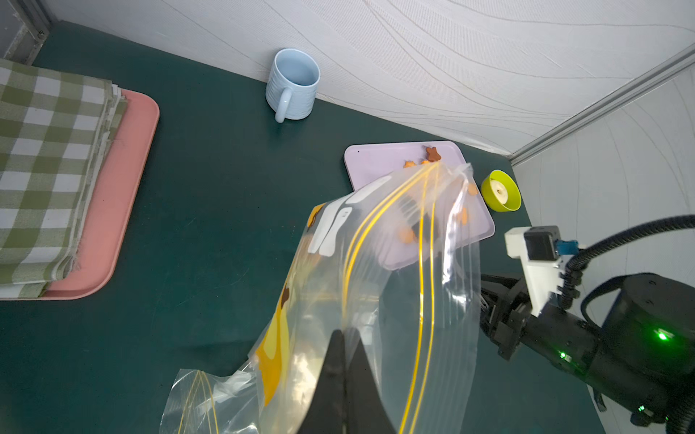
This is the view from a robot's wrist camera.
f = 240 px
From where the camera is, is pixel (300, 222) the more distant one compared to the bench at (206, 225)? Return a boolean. true
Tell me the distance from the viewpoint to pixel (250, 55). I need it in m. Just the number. 0.487
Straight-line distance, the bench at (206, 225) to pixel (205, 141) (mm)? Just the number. 147
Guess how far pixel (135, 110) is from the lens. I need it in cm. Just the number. 40.4
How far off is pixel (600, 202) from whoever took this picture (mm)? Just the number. 633
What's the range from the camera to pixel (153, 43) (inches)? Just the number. 18.0
